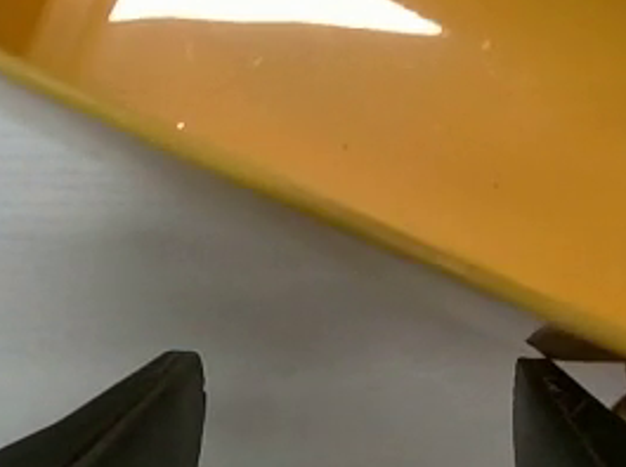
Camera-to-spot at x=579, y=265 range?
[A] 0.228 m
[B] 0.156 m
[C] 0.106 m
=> [B]
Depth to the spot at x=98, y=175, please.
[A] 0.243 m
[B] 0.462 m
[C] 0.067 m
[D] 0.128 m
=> [A]
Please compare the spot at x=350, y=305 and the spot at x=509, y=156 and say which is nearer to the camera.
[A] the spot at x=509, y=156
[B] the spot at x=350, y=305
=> [A]
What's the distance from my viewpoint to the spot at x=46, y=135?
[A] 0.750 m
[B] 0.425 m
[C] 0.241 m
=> [C]
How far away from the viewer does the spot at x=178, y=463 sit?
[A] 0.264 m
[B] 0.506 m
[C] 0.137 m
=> [C]
